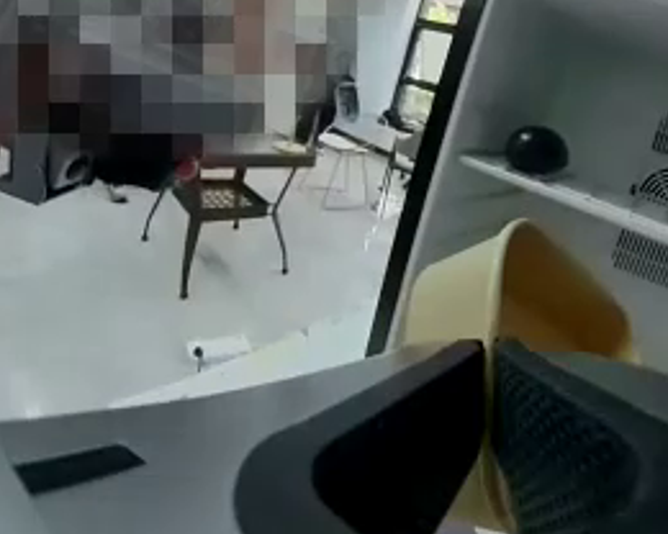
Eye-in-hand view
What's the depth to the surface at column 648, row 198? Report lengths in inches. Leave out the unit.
12.9
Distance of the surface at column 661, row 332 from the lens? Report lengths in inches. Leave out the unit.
14.0
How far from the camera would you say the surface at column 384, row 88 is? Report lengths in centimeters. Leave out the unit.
464.1
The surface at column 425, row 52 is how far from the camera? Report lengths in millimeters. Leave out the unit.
4175
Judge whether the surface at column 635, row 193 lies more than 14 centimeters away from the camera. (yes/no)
Yes.
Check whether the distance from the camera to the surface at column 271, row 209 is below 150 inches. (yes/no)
Yes.
